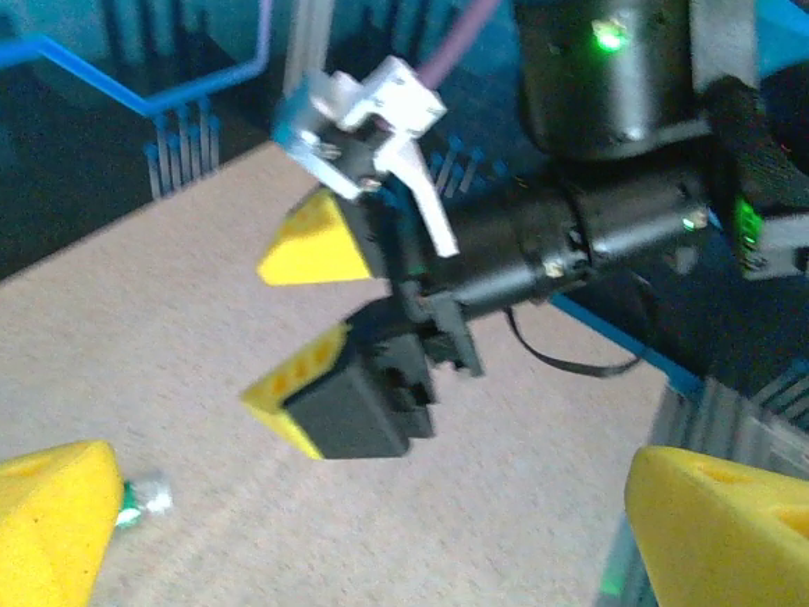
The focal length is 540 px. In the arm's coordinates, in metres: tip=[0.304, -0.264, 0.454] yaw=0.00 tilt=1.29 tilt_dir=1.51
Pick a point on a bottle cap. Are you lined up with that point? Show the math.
Bottle cap: at (141, 501)
Going straight down, the gripper lands: below the picture
Offset right in the picture ≈ -0.118 m
Offset up in the picture ≈ 0.151 m
Picture right, in the arm's axes = (cos(yaw), sin(yaw)) = (cos(0.00), sin(0.00)) = (1.000, 0.000)
Picture up, in the arm's axes = (-sin(yaw), cos(yaw)) = (0.000, 1.000)
Move = offset right * picture right + offset up * picture up = -0.118 * (1.000, 0.000) + 0.151 * (0.000, 1.000) = (-0.118, 0.151) m
Goal = tip + move = (0.304, -0.264) + (-0.118, 0.151) = (0.186, -0.113) m
Length of the move = sqrt((-0.118)^2 + 0.151^2) = 0.192 m
Lined up (within 0.02 m)? 0.192 >= 0.02, so no
